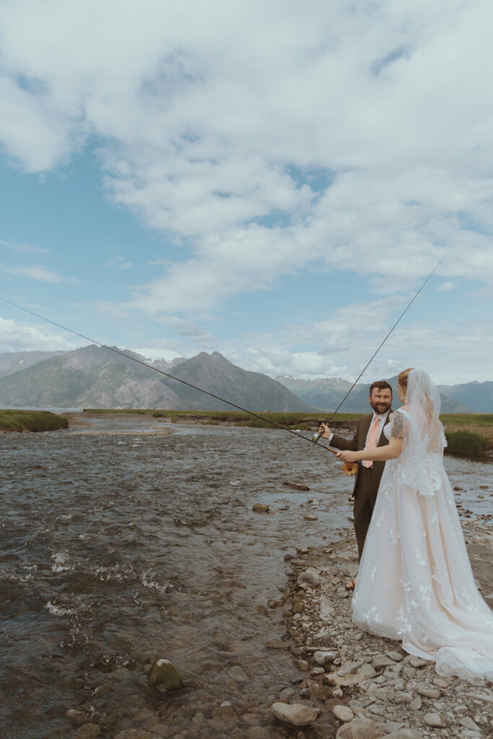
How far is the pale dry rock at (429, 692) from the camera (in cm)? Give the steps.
Opposite edges: (415, 690), (441, 694)
Real span ≈ 32.0 cm
Span in the image = √((441 - 415)² + (694 - 690)²) = 26 px
Focal length ≈ 390 px
Distance from the camera = focal length × real span / span in the image = 390 × 32.0 / 26 = 480.0 cm
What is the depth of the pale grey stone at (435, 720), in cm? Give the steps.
Opposite edges: (422, 720), (444, 720)
Real span ≈ 24.1 cm
Span in the image = 444 - 422 = 22 px
Distance from the camera = focal length × real span / span in the image = 390 × 24.1 / 22 = 427.2 cm
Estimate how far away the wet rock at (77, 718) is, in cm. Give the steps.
Opposite edges: (65, 714), (87, 714)
Real span ≈ 28.5 cm
Span in the image = 87 - 65 = 22 px
Distance from the camera = focal length × real span / span in the image = 390 × 28.5 / 22 = 505.2 cm
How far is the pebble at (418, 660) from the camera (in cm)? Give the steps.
Opposite edges: (405, 657), (427, 665)
Real span ≈ 32.9 cm
Span in the image = √((427 - 405)² + (665 - 657)²) = 23 px
Distance from the camera = focal length × real span / span in the image = 390 × 32.9 / 23 = 557.9 cm
